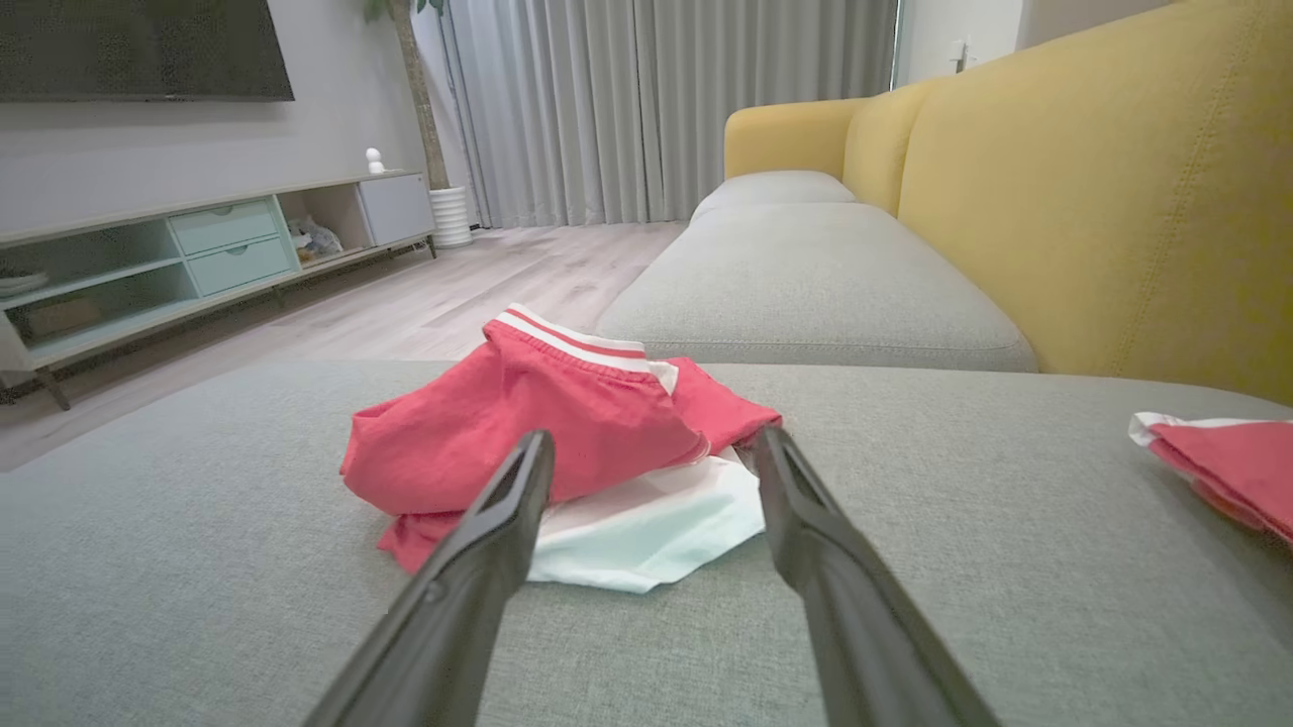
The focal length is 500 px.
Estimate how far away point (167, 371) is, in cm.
164.3
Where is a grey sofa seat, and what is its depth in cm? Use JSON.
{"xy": [788, 284], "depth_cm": 69.1}
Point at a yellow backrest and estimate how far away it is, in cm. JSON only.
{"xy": [1097, 168], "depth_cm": 50.8}
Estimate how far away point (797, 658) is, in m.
0.191
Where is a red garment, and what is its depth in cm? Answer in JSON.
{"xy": [634, 412], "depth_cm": 22.4}
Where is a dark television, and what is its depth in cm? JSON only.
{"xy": [168, 31], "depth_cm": 176.7}
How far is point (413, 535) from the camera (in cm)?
24.5
